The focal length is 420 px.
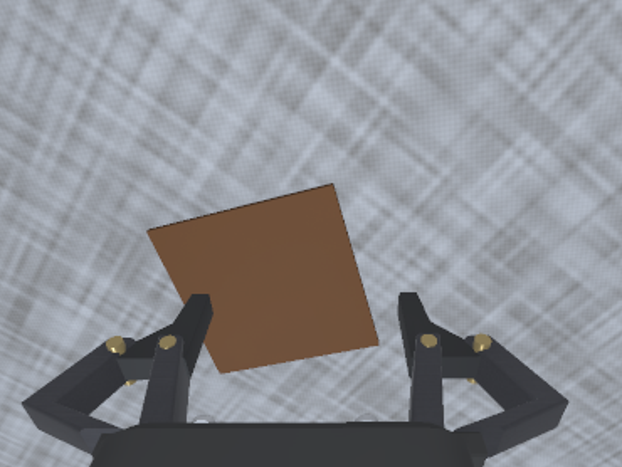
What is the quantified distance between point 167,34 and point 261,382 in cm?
14.9

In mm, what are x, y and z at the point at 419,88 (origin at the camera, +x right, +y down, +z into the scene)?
(35, -47, 137)

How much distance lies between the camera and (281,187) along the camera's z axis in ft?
0.51

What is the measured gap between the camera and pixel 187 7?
13.4cm

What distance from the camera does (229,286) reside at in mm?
174

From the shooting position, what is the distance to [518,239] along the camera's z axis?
15.6 cm

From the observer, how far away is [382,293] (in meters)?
0.17

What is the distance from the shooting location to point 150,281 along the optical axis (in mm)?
180

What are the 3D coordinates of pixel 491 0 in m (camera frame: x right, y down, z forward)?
(0.054, -0.069, 0.124)

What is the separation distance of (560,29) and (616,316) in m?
0.12

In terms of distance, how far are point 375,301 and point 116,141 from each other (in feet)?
0.38

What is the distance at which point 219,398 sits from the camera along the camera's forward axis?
0.21 m

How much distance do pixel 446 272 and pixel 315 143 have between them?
0.238 feet

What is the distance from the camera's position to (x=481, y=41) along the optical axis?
0.13 metres

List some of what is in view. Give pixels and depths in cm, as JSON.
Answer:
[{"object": "tile", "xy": [271, 279], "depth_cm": 17.1}]
